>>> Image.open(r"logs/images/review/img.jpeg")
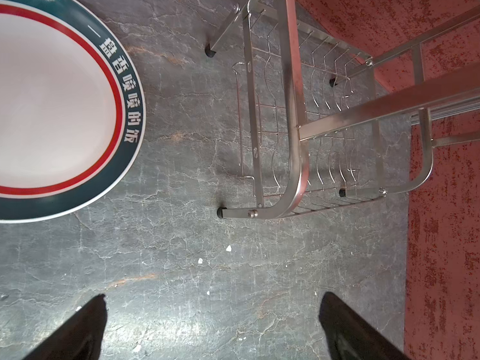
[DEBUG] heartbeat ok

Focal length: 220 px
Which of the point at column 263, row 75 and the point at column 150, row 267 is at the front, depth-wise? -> the point at column 150, row 267
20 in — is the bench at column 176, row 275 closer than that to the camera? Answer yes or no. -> yes
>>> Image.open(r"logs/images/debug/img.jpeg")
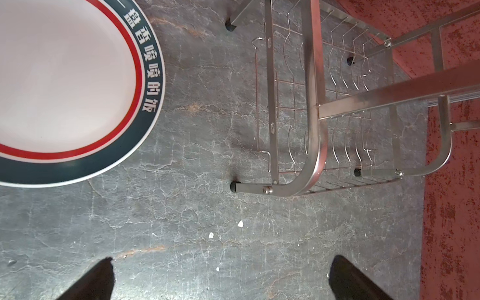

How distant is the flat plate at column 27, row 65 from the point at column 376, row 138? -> about 24.9 in
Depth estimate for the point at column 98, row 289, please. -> about 3.2 in
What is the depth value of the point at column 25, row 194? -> about 7.5 in
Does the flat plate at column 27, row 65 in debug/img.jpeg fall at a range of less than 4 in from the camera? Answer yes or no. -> no
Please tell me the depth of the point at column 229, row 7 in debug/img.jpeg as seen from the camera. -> about 13.2 in
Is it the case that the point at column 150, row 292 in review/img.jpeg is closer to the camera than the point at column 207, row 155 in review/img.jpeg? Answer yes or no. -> yes
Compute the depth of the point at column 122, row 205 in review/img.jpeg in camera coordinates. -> about 9.4 in
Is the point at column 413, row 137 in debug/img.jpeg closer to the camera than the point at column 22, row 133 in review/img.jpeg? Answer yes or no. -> no
